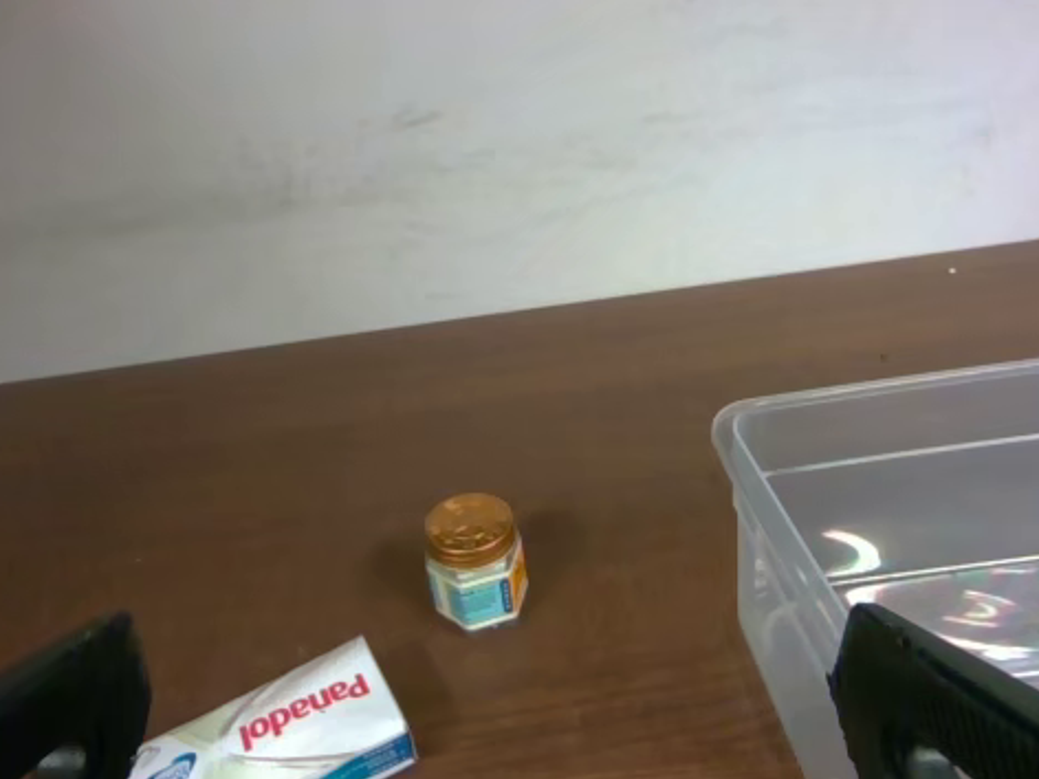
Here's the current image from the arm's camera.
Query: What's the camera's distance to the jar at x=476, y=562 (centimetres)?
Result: Maybe 30.5 cm.
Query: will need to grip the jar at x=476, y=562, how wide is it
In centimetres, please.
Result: That'd be about 4.4 cm.
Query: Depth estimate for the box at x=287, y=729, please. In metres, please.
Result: That's 0.259 m.
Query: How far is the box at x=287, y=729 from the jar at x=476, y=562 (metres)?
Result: It comes to 0.096 m.
